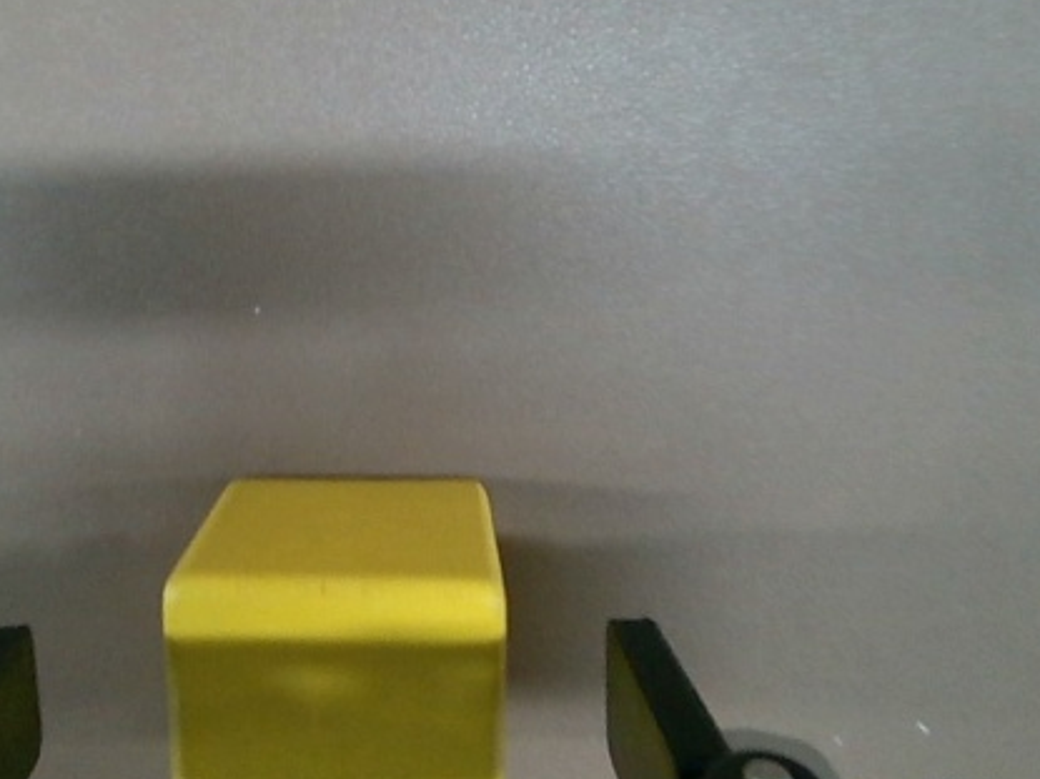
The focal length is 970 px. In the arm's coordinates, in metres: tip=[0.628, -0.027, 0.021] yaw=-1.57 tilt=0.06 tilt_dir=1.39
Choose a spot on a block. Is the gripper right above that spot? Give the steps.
Block: pixel (337, 692)
Where the gripper would land: (323, 644)
Gap right in the image ≈ 0.005 m
Gap up in the image ≈ 0.006 m, ignoring height (the point only appears below the landing spot because of the viewpoint)
Image right, in the arm's axes = (cos(yaw), sin(yaw)) = (cos(-1.57), sin(-1.57)) = (0.001, -1.000)
Image up, in the arm's axes = (-sin(yaw), cos(yaw)) = (1.000, 0.001)
Move = gap right × image right + gap up × image up = 0.005 × (0.001, -1.000) + 0.006 × (1.000, 0.001) = (0.006, -0.005) m
Target = tip + move = (0.628, -0.027) + (0.006, -0.005) = (0.634, -0.032) m
Length of the move = √(0.006² + (-0.005)²) = 0.008 m
Lined up (within 0.02 m)? 0.008 < 0.02, so yes
